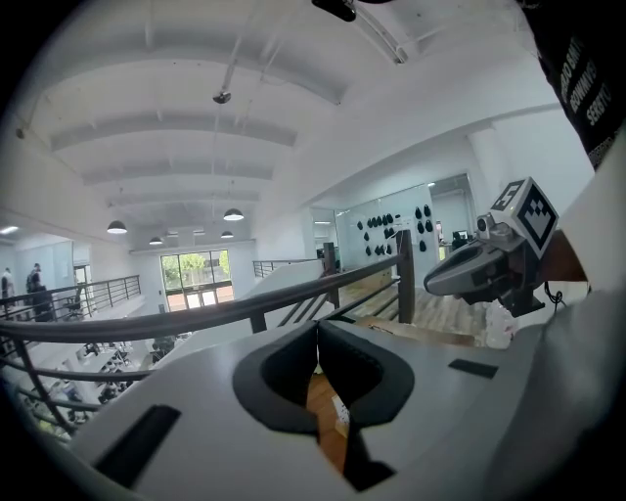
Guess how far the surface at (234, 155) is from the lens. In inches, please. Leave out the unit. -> 119.7
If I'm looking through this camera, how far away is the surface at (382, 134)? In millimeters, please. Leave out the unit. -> 1459
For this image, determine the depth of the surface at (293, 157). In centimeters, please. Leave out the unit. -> 313.0
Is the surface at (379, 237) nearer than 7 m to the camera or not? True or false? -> True
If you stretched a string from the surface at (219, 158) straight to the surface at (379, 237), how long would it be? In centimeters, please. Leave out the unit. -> 462.5
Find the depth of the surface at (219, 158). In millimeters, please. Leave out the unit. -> 2968
